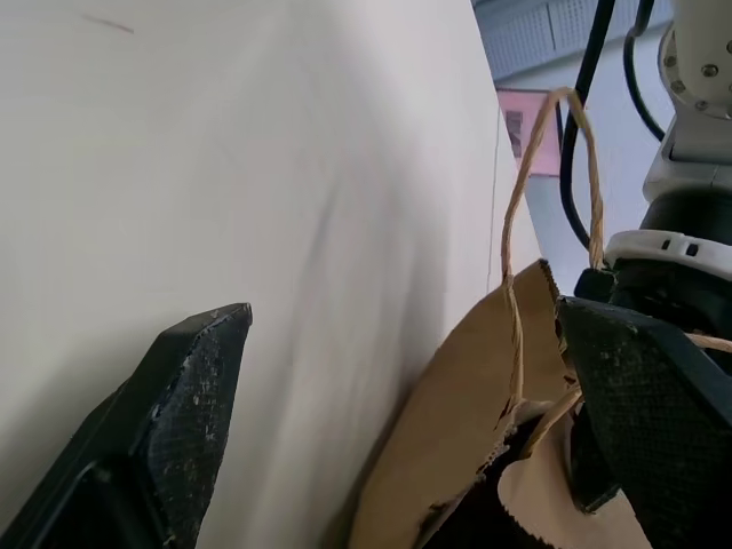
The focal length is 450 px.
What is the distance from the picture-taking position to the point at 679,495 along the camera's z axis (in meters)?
0.066

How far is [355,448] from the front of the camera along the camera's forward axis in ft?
0.595

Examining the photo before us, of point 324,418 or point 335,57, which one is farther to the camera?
point 335,57

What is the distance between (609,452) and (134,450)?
0.081 m

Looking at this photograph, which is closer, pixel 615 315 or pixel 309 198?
pixel 615 315

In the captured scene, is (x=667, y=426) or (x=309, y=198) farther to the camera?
(x=309, y=198)

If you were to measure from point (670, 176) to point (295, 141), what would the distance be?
16.9 centimetres

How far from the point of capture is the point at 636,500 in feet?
0.249

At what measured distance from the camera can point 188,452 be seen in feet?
0.226

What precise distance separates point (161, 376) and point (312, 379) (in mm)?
98

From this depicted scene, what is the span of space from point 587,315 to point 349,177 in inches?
5.61

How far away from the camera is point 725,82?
0.175 m

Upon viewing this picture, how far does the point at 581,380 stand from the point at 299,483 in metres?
0.095

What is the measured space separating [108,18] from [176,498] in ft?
0.370

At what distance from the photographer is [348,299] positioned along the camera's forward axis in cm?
19.4

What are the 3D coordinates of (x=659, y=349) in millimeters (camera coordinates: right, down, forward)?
(47, 12, 70)

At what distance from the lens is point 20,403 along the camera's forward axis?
3.25 inches

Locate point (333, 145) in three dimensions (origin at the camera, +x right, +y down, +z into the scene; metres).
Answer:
(-0.012, -0.058, 0.204)

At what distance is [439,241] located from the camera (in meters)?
0.313

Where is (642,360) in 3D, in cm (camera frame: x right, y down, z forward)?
(4.6, 1.4, 7.3)

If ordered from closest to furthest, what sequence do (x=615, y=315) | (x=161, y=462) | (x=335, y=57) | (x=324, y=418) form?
(x=161, y=462) < (x=615, y=315) < (x=324, y=418) < (x=335, y=57)

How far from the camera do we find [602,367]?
86mm

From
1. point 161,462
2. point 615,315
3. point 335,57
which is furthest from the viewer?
point 335,57
